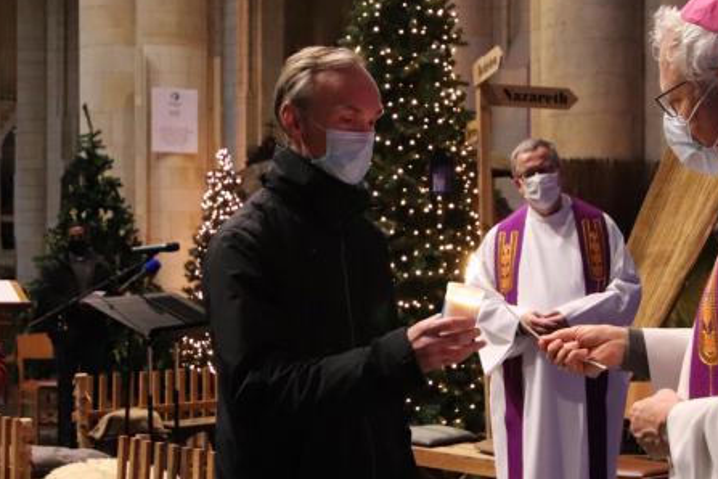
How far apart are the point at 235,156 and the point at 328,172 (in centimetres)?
1691

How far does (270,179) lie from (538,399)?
3189 millimetres

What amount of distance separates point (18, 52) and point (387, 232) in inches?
846

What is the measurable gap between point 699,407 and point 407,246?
24.5 ft

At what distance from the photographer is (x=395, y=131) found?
9425 mm

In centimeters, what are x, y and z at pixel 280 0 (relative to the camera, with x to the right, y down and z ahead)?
(-135, -413, 2121)

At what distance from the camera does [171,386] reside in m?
8.59

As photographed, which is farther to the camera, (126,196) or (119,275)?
(126,196)

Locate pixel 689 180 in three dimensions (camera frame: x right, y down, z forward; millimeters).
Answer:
(2497, -443, 9003)

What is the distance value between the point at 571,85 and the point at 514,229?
5046mm

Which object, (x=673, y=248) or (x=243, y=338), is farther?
(x=673, y=248)

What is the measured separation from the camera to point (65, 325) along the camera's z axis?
34.2ft

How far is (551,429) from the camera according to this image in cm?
559

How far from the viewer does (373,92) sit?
2.79 meters

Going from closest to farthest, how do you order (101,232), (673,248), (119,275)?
(119,275), (673,248), (101,232)

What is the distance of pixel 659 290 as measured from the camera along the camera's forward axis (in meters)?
8.76

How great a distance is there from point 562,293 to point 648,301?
3.17m

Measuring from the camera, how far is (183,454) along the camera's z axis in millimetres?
5135

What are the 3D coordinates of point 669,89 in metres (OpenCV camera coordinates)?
(0.58, -0.28, 2.23)

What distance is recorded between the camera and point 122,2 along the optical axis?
1542cm

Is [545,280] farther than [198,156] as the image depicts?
No

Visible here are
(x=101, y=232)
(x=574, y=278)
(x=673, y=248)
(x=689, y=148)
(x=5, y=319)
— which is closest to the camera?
(x=689, y=148)

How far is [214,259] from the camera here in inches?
103
